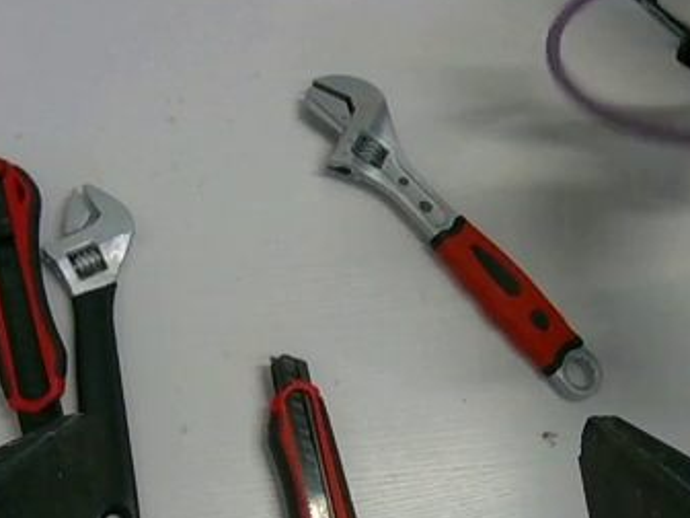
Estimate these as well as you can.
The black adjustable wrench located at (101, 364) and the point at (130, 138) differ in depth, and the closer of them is the black adjustable wrench located at (101, 364).
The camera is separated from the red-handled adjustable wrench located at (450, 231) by 477 millimetres.
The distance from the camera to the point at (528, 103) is 554 millimetres.
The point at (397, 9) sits 562 millimetres from the camera.
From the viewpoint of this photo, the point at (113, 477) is 377 millimetres away.
